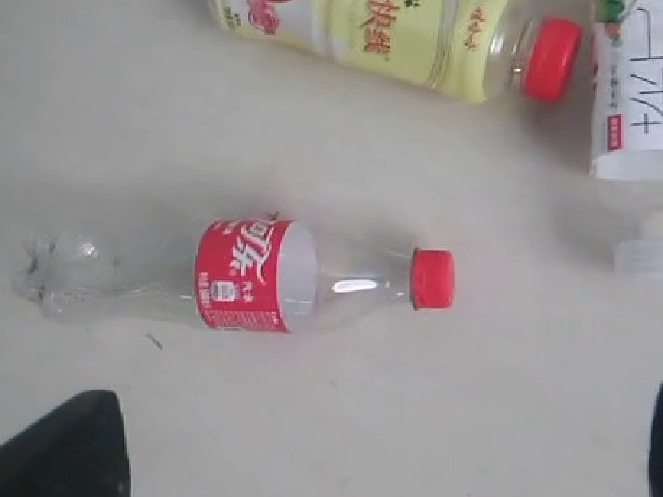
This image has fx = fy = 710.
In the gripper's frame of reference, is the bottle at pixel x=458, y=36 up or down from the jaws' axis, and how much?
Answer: up by 4.5 centimetres
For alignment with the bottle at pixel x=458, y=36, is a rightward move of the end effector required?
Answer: yes
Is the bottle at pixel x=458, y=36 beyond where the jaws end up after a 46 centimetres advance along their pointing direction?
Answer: no
